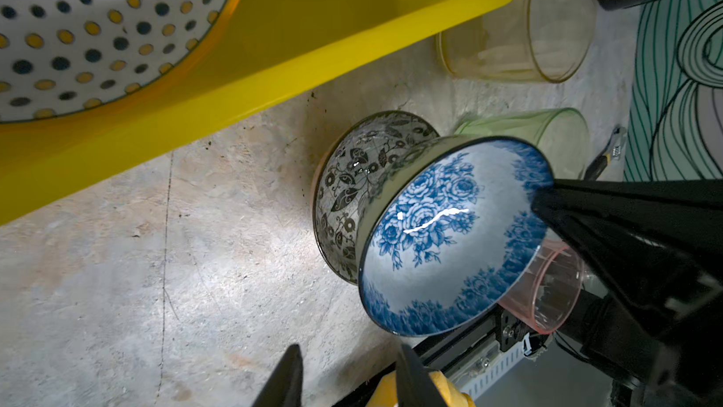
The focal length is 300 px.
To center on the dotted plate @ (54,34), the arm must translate left.
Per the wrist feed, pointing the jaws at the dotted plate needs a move up.
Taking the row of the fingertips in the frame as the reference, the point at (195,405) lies below it.
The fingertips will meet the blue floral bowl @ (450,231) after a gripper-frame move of 72 mm to the right, 30 mm down and 110 mm forward.
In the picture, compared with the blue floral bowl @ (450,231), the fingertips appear lower.
